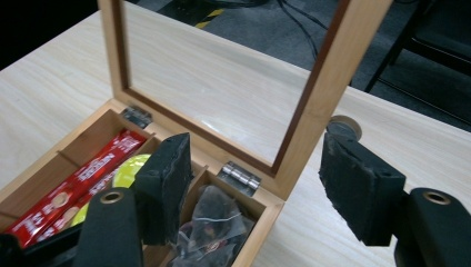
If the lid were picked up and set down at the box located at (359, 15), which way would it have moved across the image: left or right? right
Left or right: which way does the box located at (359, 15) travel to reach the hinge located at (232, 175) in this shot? left
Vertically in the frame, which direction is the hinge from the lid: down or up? down
